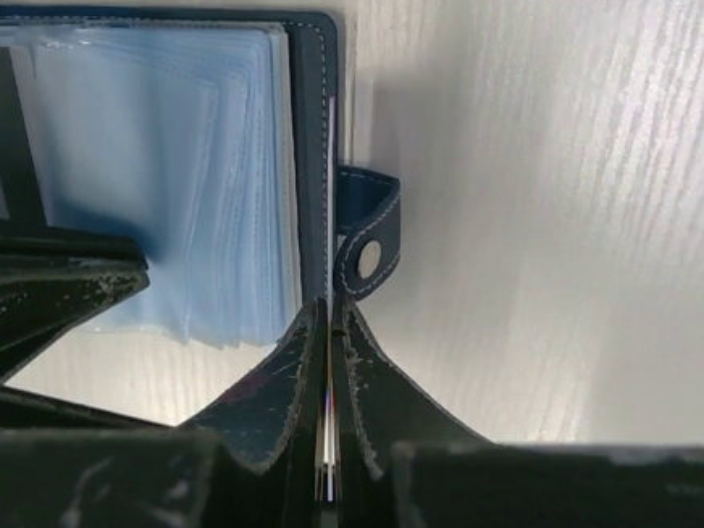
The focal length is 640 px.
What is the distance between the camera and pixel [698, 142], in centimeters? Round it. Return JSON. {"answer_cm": 15}
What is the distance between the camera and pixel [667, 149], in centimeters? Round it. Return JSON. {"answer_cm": 16}
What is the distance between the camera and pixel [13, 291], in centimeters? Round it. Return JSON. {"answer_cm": 17}
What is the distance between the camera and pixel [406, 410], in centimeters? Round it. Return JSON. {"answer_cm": 8}
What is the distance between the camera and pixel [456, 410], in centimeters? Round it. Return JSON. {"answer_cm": 21}
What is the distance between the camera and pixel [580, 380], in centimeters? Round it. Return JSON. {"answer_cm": 19}
